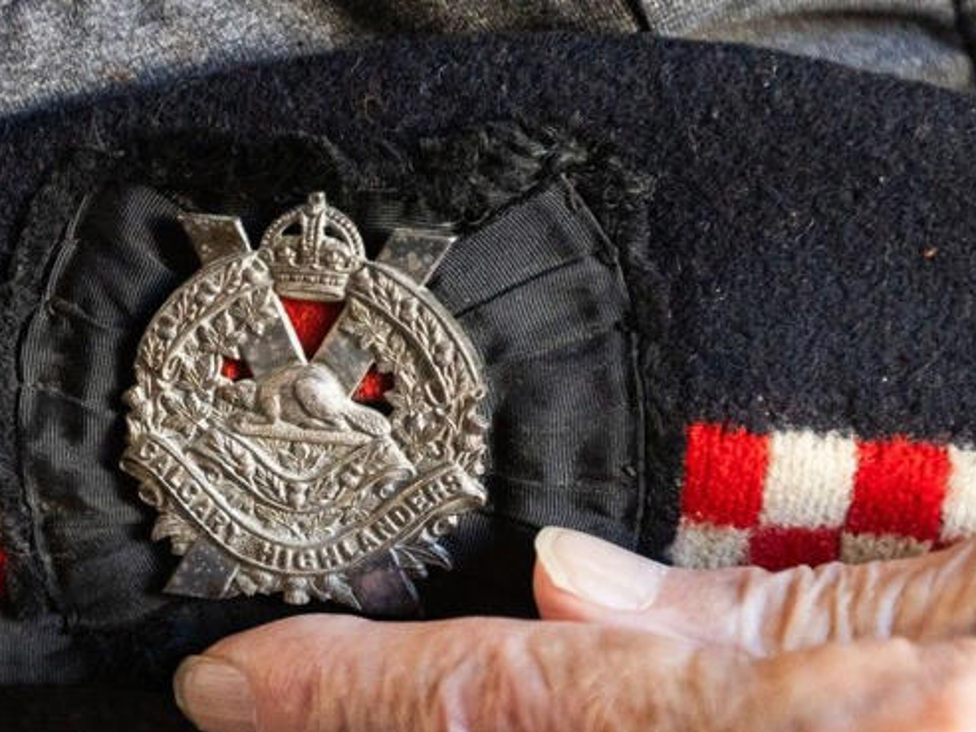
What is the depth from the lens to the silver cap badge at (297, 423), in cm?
43.0
